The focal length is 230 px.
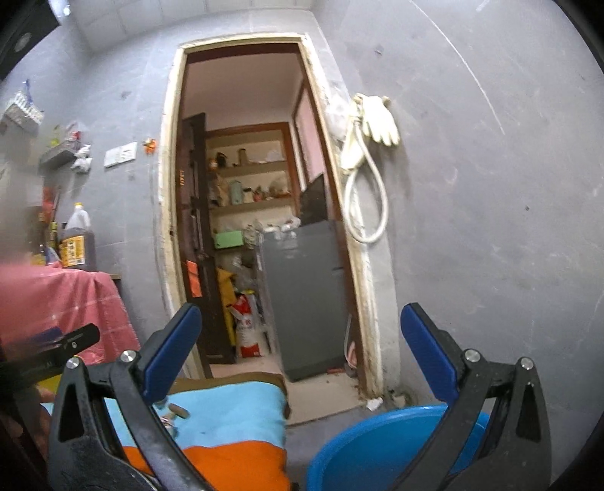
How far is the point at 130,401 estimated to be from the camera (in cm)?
4.2

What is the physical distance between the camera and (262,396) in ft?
0.835

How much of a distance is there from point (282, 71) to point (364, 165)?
1424 mm

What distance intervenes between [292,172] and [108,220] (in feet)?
5.575

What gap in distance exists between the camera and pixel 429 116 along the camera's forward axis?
0.504 metres

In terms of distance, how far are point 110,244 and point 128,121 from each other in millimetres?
570

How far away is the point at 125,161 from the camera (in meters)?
0.731

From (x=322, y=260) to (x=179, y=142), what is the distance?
932 millimetres

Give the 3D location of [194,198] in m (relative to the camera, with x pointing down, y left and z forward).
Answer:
(-0.312, 0.762, 1.580)

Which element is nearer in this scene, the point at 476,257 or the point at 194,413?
the point at 194,413

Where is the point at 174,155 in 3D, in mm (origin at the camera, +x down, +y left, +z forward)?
(-358, 522, 832)

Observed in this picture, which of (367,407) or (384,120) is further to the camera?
(367,407)

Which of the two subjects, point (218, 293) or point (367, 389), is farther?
point (218, 293)

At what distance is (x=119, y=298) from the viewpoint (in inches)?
23.67

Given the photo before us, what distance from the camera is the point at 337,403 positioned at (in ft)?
2.834

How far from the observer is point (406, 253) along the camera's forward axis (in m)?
0.752

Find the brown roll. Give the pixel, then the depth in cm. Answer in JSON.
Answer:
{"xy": [178, 411], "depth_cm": 22.3}

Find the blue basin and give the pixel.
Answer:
(377, 450)

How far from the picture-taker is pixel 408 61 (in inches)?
19.39
